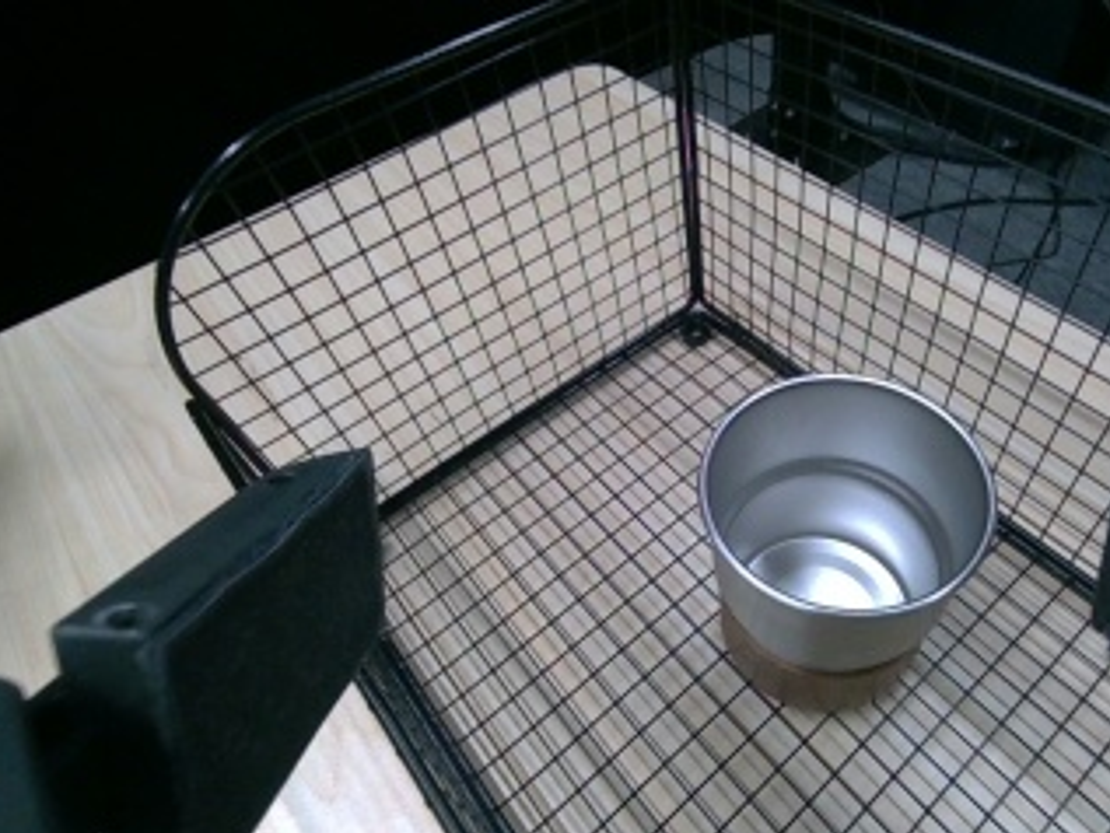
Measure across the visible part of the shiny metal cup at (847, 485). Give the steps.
Real size ≈ 8.4 cm
Edge pixels: (847, 376), (847, 670)
Size in pixels = 670 - 376 = 294 px
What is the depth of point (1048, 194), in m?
1.35
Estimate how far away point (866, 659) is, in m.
0.21
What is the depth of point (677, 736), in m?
0.25
